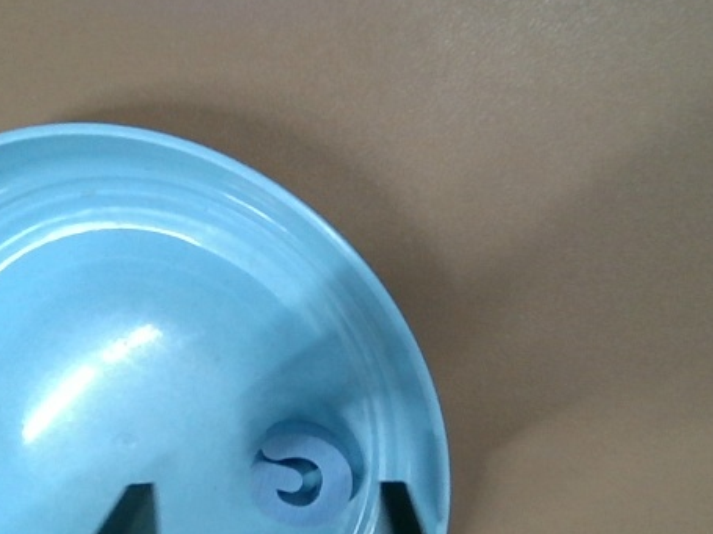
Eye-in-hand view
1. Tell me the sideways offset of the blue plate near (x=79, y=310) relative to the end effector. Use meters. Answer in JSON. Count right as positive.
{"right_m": -0.06}
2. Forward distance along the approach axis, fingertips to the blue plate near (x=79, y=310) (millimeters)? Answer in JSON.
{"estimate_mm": 32}
